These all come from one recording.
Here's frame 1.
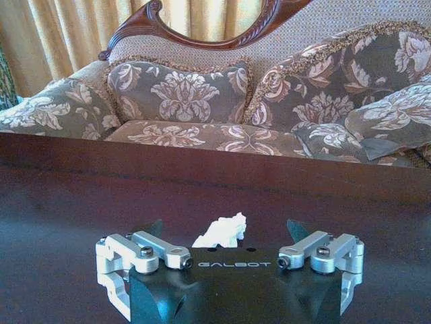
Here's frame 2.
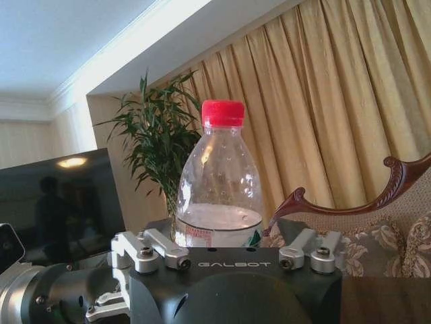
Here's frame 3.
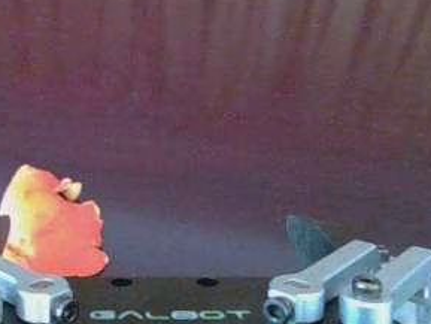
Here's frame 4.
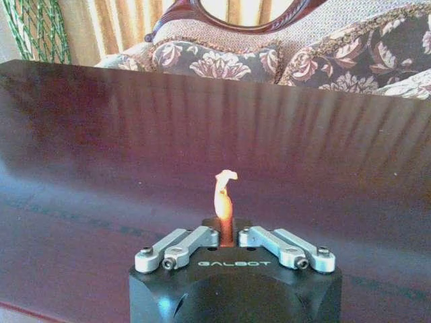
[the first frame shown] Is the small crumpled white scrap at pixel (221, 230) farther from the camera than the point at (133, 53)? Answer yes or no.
no
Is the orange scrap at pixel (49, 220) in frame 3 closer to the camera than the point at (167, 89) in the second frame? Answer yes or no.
yes
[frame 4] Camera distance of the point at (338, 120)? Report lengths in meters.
around 0.37 m
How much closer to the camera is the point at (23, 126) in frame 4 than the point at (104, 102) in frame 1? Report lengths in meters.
0.86 m
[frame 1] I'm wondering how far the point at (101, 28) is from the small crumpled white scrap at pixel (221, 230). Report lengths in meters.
around 2.15 m
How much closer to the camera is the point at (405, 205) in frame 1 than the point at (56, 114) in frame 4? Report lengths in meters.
0.10 m
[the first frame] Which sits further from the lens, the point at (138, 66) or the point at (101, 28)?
the point at (101, 28)
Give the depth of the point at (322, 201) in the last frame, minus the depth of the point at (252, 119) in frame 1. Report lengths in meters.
-1.01 m
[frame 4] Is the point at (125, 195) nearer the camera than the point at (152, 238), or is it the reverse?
the point at (152, 238)
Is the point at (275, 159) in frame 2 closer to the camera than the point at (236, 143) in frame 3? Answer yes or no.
no
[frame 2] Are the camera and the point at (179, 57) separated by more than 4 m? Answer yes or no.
no
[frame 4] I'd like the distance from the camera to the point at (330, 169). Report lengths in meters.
around 0.29 m
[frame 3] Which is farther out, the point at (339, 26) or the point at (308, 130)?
the point at (339, 26)
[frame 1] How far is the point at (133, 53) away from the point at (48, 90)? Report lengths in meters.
around 0.46 m
